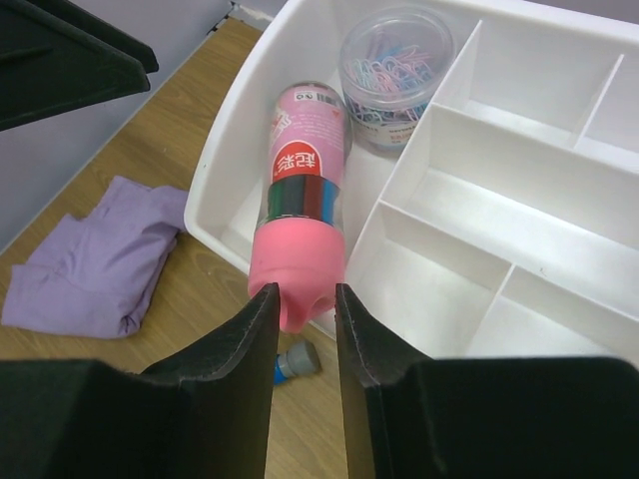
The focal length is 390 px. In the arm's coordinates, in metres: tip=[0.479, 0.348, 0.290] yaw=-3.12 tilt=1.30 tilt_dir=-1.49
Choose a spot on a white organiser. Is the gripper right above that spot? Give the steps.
White organiser: at (493, 239)
Going straight down, the gripper lands at: (313, 300)
Gap right in the picture ≈ 0.086 m
Gap up in the picture ≈ 0.041 m
Picture right, in the arm's axes = (cos(yaw), sin(yaw)) = (cos(-3.12), sin(-3.12)) = (-1.000, -0.022)
Picture up, in the arm's axes = (-sin(yaw), cos(yaw)) = (0.022, -1.000)
Move = gap right * picture right + gap up * picture up = 0.086 * (-1.000, -0.022) + 0.041 * (0.022, -1.000) = (-0.085, -0.043) m
Target = tip + move = (0.479, 0.348) + (-0.085, -0.043) = (0.394, 0.305) m
Distance to move = sqrt((-0.085)^2 + (-0.043)^2) = 0.095 m
Lined up (within 0.02 m)? 0.095 >= 0.02, so no
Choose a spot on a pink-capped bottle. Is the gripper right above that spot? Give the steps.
Pink-capped bottle: at (298, 254)
Going straight down, the gripper lands at: (313, 300)
Gap right in the picture ≈ -0.005 m
Gap up in the picture ≈ 0.017 m
Picture right, in the arm's axes = (cos(yaw), sin(yaw)) = (cos(-3.12), sin(-3.12)) = (-1.000, -0.022)
Picture up, in the arm's axes = (-sin(yaw), cos(yaw)) = (0.022, -1.000)
Move = gap right * picture right + gap up * picture up = -0.005 * (-1.000, -0.022) + 0.017 * (0.022, -1.000) = (0.005, -0.017) m
Target = tip + move = (0.479, 0.348) + (0.005, -0.017) = (0.484, 0.331) m
Distance to move = sqrt(0.005^2 + (-0.017)^2) = 0.018 m
Lined up (within 0.02 m)? 0.018 < 0.02, so yes
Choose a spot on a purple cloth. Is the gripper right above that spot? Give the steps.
Purple cloth: at (87, 281)
Going straight down, the gripper lands at: (313, 300)
Gap right in the picture ≈ -0.327 m
Gap up in the picture ≈ 0.103 m
Picture right, in the arm's axes = (cos(yaw), sin(yaw)) = (cos(-3.12), sin(-3.12)) = (-1.000, -0.022)
Picture up, in the arm's axes = (-sin(yaw), cos(yaw)) = (0.022, -1.000)
Move = gap right * picture right + gap up * picture up = -0.327 * (-1.000, -0.022) + 0.103 * (0.022, -1.000) = (0.329, -0.096) m
Target = tip + move = (0.479, 0.348) + (0.329, -0.096) = (0.808, 0.252) m
Distance to move = sqrt(0.329^2 + (-0.096)^2) = 0.343 m
Lined up (within 0.02 m)? 0.343 >= 0.02, so no
